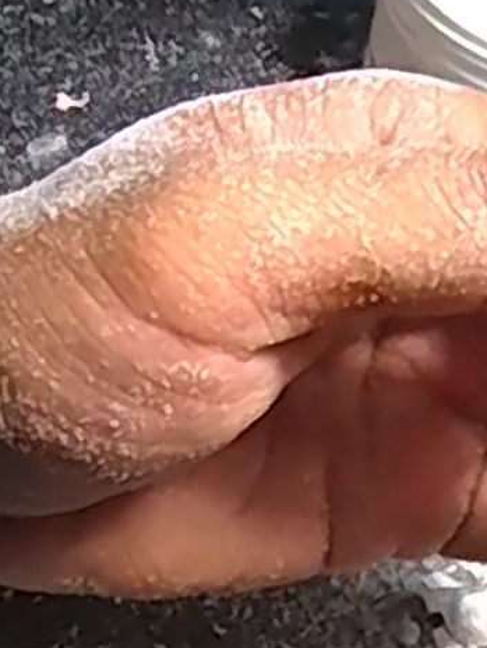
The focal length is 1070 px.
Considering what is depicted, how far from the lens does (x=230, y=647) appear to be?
0.23 m

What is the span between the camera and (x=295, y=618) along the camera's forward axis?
23.0 centimetres

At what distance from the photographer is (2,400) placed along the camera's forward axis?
0.13m

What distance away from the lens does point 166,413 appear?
0.13m

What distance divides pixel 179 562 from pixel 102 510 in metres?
0.01

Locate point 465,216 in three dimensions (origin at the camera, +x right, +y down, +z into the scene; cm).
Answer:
(2.4, -1.2, 11.7)

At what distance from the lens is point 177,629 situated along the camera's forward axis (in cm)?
22.7

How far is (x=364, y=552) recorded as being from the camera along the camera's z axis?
170 mm

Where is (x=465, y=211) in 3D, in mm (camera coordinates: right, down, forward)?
(24, -12, 117)

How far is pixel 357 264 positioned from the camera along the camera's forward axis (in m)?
0.12

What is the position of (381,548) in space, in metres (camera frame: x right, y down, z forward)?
(0.021, 0.035, 0.169)

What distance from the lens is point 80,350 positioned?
0.12m

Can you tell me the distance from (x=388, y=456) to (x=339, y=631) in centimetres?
7.9

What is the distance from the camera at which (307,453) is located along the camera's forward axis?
6.41 inches
